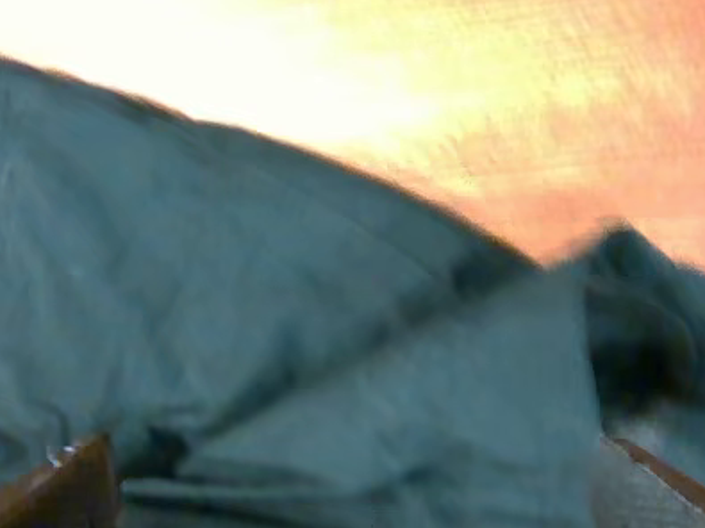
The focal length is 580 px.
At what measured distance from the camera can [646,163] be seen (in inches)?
9.82

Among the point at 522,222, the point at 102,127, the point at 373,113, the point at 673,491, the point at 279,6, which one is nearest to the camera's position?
the point at 673,491

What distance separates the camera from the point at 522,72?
0.27 metres

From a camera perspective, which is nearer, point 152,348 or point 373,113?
point 373,113

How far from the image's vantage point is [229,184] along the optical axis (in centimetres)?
31.3

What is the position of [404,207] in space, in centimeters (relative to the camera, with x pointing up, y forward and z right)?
(2.8, 28.3, 2.6)

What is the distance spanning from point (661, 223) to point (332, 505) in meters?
0.20

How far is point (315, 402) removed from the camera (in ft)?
0.92

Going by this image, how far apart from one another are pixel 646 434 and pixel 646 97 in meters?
0.15

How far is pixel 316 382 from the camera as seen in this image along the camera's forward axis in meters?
0.29

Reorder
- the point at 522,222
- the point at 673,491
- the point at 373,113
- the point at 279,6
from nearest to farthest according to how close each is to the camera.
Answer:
the point at 673,491
the point at 522,222
the point at 373,113
the point at 279,6

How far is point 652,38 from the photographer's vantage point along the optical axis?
25.3 cm

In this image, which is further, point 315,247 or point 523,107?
point 315,247

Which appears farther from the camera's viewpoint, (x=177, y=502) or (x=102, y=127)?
(x=102, y=127)

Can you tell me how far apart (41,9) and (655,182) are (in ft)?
1.24

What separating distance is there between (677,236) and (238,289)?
211 mm

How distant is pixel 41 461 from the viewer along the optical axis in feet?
1.10

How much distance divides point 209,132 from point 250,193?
45 mm

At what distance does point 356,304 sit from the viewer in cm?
28.7

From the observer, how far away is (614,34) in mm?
258

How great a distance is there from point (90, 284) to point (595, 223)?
0.27 meters

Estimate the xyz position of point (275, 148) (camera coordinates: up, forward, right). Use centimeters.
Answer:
(6.1, 30.7, -4.0)

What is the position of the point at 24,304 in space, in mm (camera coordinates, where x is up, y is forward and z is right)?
(-24, 347, -195)
